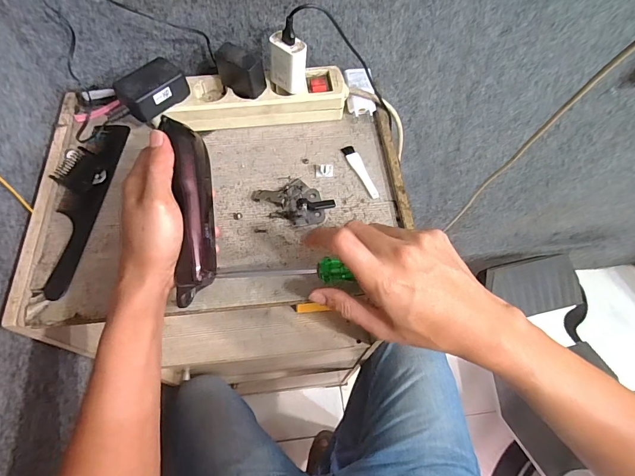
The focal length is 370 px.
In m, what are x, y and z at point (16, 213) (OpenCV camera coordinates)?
(-0.303, -0.024, 0.377)

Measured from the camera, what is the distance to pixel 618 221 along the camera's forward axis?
1013 mm

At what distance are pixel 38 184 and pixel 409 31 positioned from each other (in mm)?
461

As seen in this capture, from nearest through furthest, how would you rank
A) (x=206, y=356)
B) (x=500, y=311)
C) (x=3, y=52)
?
1. (x=500, y=311)
2. (x=3, y=52)
3. (x=206, y=356)

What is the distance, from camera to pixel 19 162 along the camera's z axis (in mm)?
388

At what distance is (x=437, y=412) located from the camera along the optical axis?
2.004ft

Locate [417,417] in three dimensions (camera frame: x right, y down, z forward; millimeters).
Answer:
(163, 292, 609)

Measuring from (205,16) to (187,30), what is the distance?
0.090 feet

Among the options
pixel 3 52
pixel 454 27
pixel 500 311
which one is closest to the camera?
pixel 500 311

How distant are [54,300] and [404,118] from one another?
20.14 inches

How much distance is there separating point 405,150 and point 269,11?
12.88 inches

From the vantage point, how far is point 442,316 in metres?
0.284

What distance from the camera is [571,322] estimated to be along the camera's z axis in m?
1.072

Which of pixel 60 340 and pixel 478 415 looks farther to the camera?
pixel 478 415

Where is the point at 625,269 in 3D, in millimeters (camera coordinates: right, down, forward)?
(1083, 112, 1314)

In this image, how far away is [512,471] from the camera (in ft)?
3.304

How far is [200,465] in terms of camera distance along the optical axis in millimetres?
594

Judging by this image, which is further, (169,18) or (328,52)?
(328,52)

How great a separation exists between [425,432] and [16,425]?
53.0 cm

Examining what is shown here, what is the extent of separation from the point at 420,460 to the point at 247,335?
328mm

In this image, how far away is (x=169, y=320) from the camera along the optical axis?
0.627 metres

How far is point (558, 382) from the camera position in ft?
0.973

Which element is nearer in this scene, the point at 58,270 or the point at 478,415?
the point at 58,270
